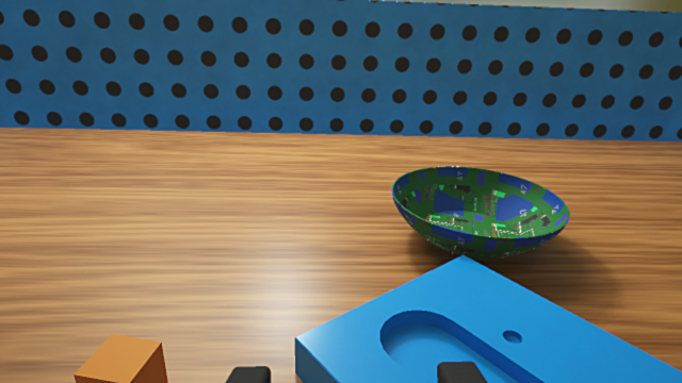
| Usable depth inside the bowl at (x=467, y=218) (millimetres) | 31 mm |
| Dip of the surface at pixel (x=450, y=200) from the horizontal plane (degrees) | 41° |
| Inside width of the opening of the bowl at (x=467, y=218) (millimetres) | 125 mm |
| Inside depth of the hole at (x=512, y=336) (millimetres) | 3 mm |
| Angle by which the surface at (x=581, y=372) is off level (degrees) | 0° |
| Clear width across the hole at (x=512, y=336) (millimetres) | 9 mm |
